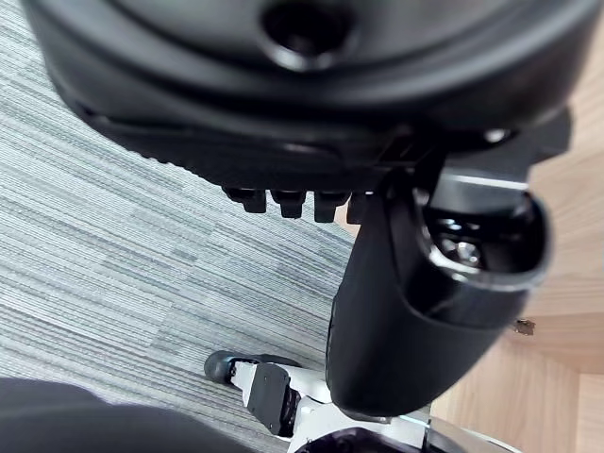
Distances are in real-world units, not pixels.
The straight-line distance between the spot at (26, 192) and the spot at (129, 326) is 30.8 centimeters.
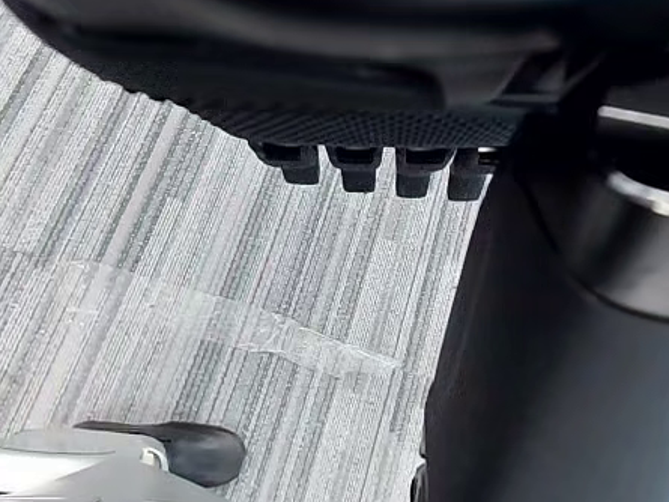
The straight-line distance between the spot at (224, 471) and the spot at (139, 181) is 38.2 centimeters.
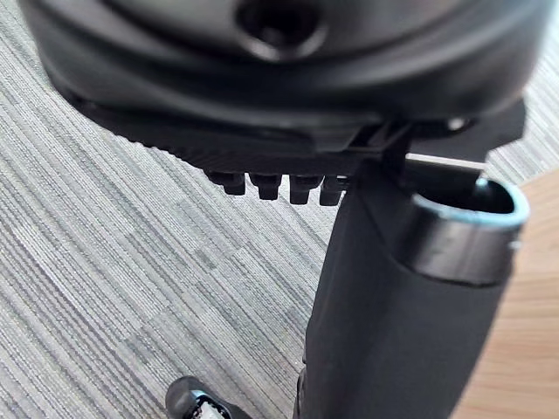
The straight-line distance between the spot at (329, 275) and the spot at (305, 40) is 5.1 centimeters.
